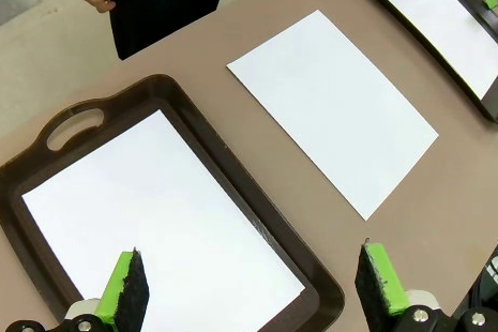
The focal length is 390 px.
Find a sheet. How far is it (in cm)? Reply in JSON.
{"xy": [341, 109], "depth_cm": 56.6}
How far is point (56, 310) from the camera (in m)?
0.375
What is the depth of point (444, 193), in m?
0.548
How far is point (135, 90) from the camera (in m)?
0.492
